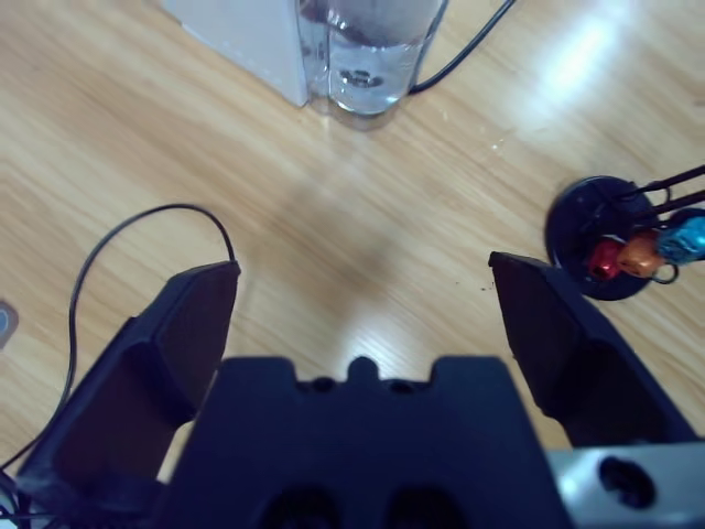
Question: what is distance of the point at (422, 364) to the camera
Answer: About 10.7 in

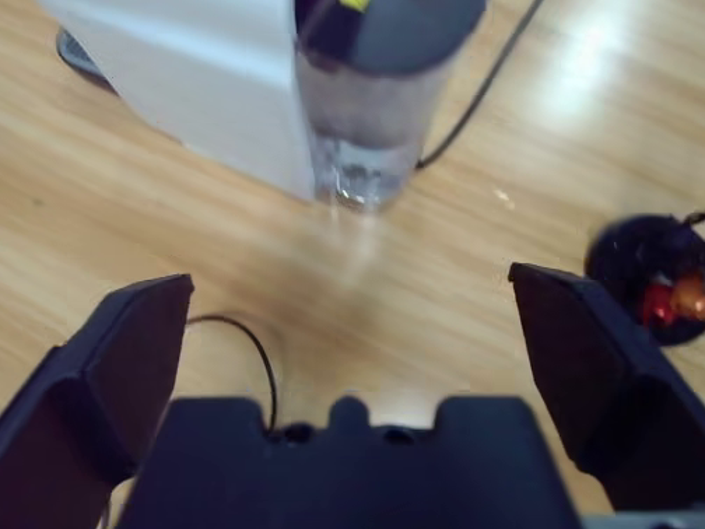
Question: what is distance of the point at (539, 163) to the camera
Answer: About 14.6 in

